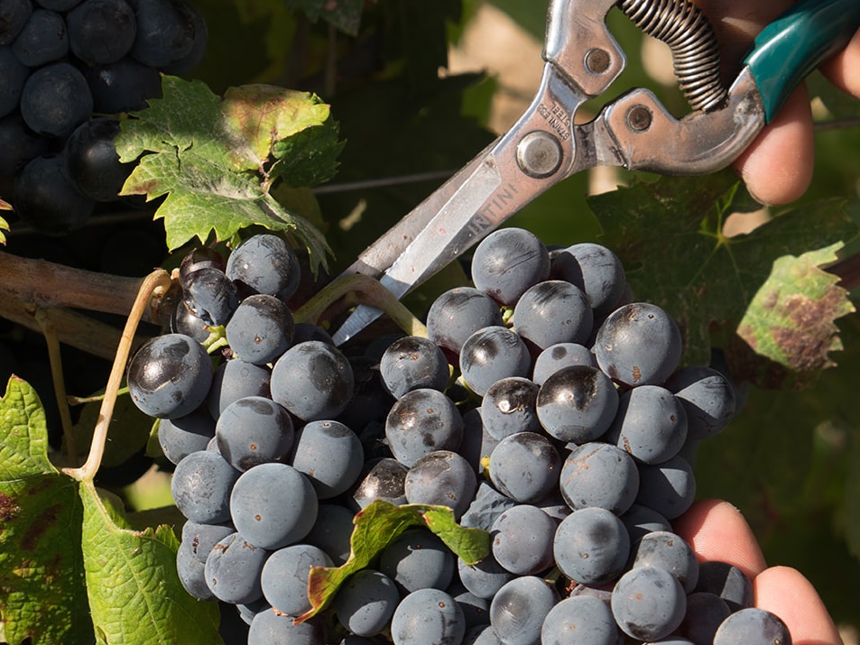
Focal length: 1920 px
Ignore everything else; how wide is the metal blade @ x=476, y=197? Something like 0.016 m.
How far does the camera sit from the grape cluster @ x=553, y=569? About 0.407 m.
